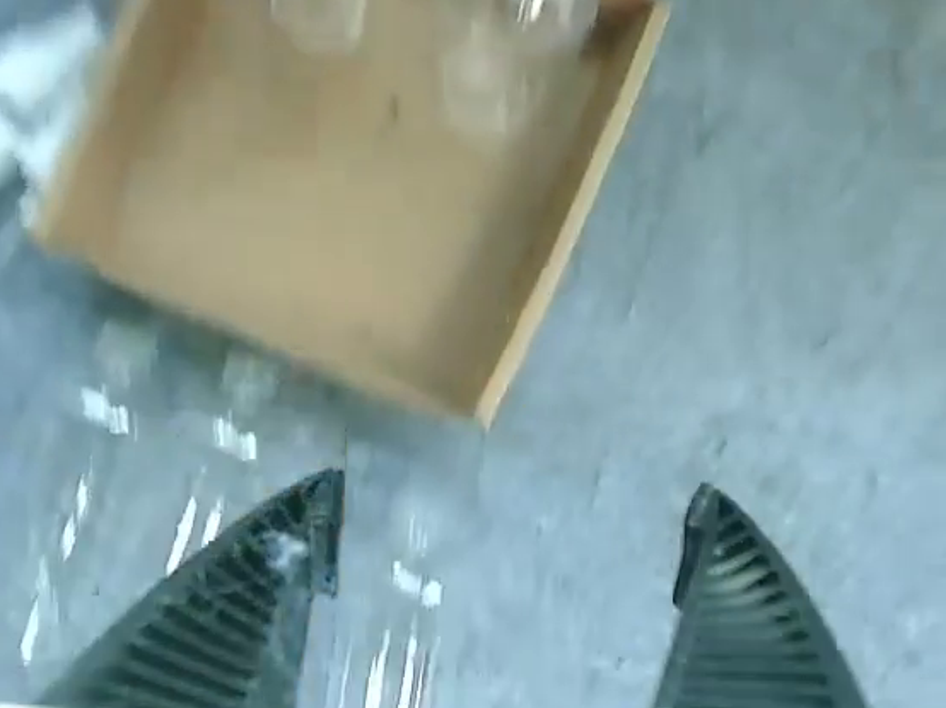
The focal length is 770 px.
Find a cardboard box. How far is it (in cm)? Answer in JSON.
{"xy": [291, 197], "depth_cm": 27.1}
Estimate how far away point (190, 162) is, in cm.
27.0
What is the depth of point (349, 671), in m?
0.276
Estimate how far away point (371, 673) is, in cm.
27.6
